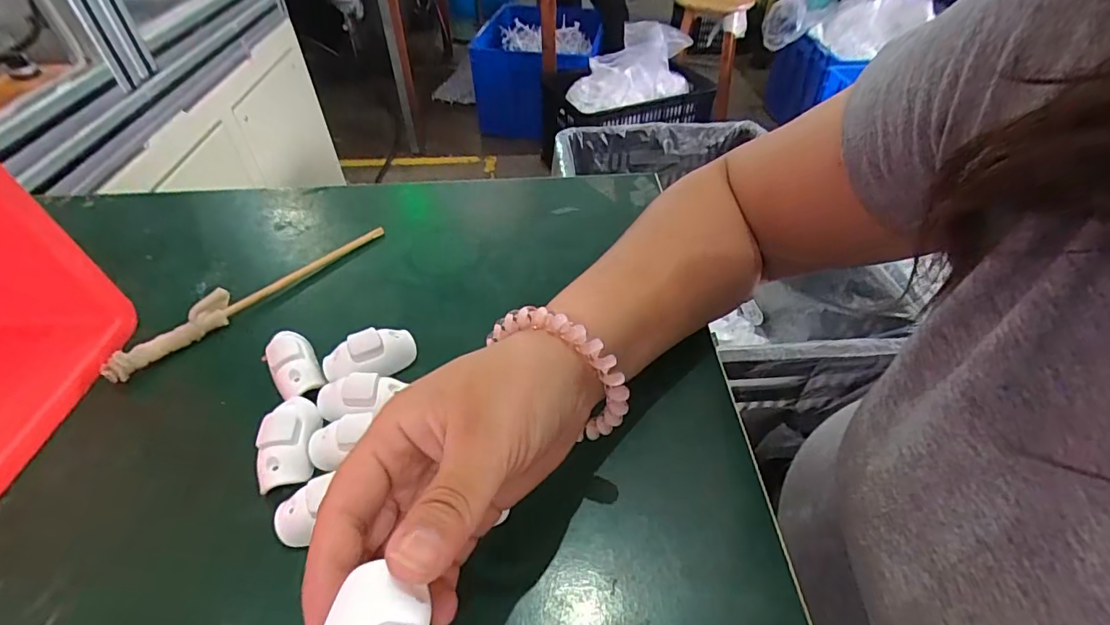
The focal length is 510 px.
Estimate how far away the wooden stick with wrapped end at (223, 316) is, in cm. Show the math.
Edge pixels: (106, 378), (379, 227)
Physical span ≈ 21.9 cm
Span in pixels = sqrt((379 - 106)^2 + (378 - 227)^2) = 312 px
Distance = focal length * physical span / span in pixels = 510 * 21.9 / 312 = 35.8 cm
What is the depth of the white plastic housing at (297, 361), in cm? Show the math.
Edge pixels: (277, 332), (306, 392)
Physical span ≈ 4.0 cm
Span in pixels = sqrt((306 - 277)^2 + (392 - 332)^2) = 67 px
Distance = focal length * physical span / span in pixels = 510 * 4.0 / 67 = 30.4 cm
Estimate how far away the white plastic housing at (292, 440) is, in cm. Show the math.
Edge pixels: (295, 397), (277, 487)
Physical span ≈ 4.8 cm
Span in pixels = sqrt((295 - 277)^2 + (487 - 397)^2) = 92 px
Distance = focal length * physical span / span in pixels = 510 * 4.8 / 92 = 26.6 cm
